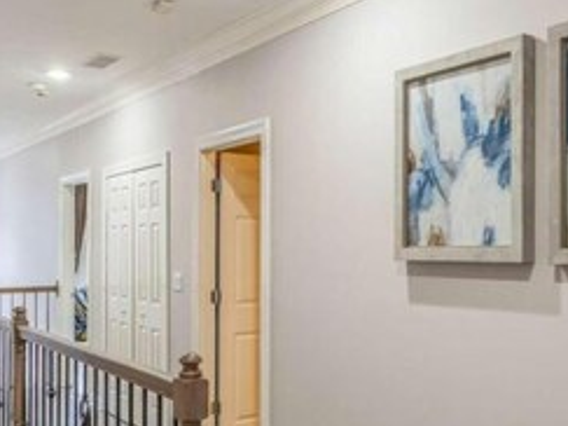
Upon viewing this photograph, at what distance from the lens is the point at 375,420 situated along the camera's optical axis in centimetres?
323

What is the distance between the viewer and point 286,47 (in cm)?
390

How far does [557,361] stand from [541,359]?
6 centimetres

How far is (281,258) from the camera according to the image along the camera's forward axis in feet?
12.7

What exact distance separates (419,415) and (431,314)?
1.36ft

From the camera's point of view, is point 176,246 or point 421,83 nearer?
point 421,83

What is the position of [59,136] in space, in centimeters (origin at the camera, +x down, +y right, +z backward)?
(-72, -215, -716)

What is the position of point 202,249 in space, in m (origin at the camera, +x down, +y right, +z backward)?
(0.23, -0.51, -4.60)

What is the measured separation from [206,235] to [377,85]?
69.2 inches

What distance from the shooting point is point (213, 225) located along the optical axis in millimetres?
4646

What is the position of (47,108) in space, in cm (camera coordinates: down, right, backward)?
(-91, -209, -663)

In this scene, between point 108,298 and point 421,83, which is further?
point 108,298

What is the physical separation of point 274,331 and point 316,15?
5.29 ft

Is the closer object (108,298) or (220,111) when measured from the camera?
(220,111)

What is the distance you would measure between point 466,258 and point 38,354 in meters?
1.93

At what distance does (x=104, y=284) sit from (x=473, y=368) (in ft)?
12.6

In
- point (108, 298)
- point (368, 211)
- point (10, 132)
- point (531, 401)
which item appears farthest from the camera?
point (10, 132)

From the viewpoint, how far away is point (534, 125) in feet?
8.48

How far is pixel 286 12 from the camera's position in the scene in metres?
3.82

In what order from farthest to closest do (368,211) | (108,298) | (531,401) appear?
(108,298) > (368,211) > (531,401)

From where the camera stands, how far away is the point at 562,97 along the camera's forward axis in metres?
2.46

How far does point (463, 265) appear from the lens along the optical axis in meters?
2.84

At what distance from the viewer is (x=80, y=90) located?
587 centimetres
